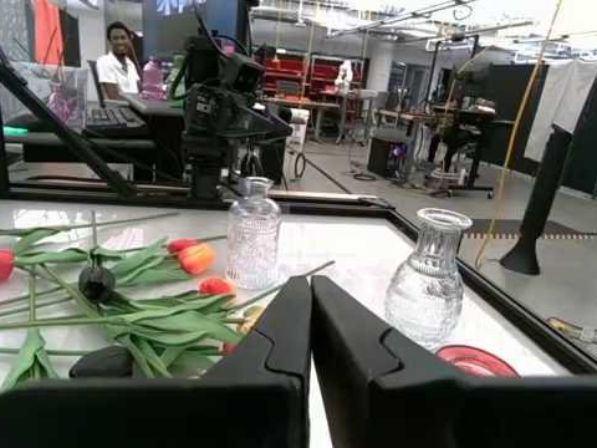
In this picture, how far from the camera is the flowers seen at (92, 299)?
38.4 cm
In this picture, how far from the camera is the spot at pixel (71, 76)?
123.4 cm
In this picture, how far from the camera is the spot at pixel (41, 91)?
115.4 cm
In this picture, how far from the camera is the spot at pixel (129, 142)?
103.6 cm
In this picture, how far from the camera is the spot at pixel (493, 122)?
479.2 cm
